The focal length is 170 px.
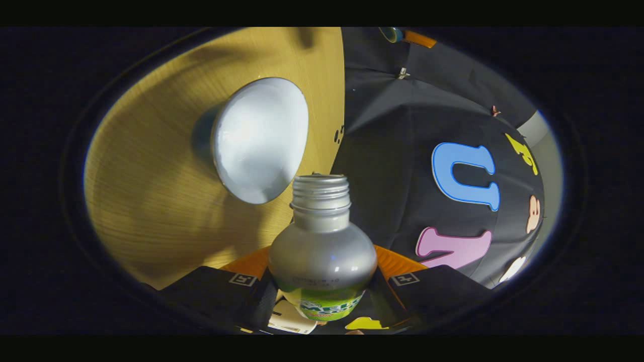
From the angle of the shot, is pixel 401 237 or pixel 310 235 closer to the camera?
pixel 310 235

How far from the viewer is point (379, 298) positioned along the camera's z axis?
79mm

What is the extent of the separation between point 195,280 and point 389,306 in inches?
4.20

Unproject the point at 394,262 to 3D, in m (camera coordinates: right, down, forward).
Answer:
(0.054, 0.053, 0.099)

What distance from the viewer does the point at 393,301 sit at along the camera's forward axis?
0.06 metres

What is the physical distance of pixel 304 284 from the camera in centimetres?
8.1

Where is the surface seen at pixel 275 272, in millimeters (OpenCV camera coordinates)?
(-26, 53, 90)

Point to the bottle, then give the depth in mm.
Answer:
[322,251], 83 mm

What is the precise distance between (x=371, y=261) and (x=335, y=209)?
0.04 metres

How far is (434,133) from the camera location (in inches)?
17.87

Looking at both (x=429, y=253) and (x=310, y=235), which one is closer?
(x=310, y=235)

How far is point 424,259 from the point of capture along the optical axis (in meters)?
0.39

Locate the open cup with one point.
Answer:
[258, 138]

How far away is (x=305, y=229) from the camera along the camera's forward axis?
91mm

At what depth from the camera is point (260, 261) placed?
0.351 ft

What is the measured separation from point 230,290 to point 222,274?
1.8 cm

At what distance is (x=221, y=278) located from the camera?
0.07 metres

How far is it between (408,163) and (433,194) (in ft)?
0.49

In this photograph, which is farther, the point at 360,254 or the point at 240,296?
the point at 360,254
